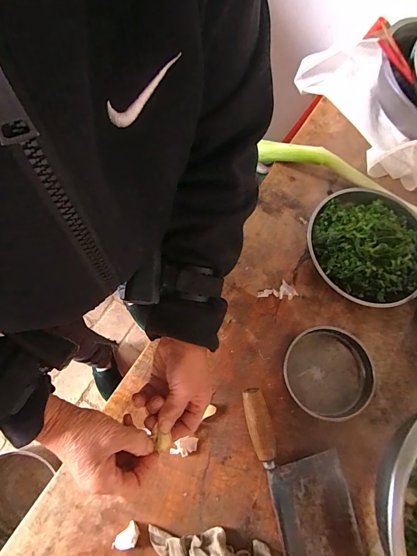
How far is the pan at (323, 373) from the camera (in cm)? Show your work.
Edges: (329, 326), (329, 421)
Physical size: about 13.9 cm
Apparent size = 421 - 326 = 95 px
Focal length: about 320 px
Depth = focal length * physical size / apparent size = 320 * 13.9 / 95 = 46.8 cm
